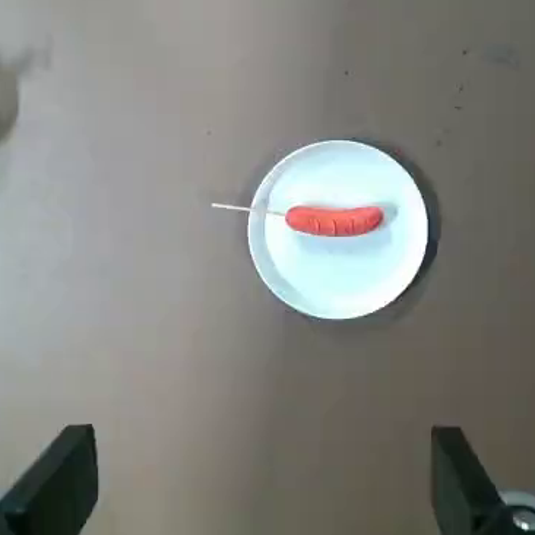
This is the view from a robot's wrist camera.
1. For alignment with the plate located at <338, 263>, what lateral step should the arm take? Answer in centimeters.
The left/right displacement of the plate located at <338, 263> relative to the tool tip is 4.9 cm right.
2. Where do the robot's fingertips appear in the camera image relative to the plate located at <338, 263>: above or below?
In the camera image, the robot's fingertips are below the plate located at <338, 263>.
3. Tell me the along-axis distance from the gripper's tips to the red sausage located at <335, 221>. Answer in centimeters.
In the pointing direction, the distance still to close between the jaws and the red sausage located at <335, 221> is 41.8 cm.
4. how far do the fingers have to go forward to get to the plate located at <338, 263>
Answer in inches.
The forward offset of the plate located at <338, 263> from the gripper's fingertips along the approach axis is 17.4 in.
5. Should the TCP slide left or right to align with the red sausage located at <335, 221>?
The red sausage located at <335, 221> is positioned to the gripper's right.
